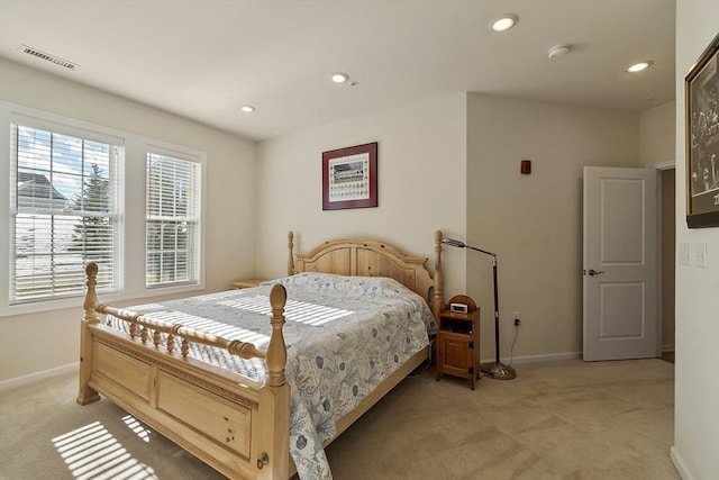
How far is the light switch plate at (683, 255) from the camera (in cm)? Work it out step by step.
Edges: (683, 242), (684, 265)
Physical span ≈ 12.0 cm
Span in pixels = √((684 − 683)² + (265 − 242)²) = 23 px
Focal length ≈ 310 px
Distance from the camera = focal length × physical span / span in pixels = 310 × 12.0 / 23 = 161.7 cm
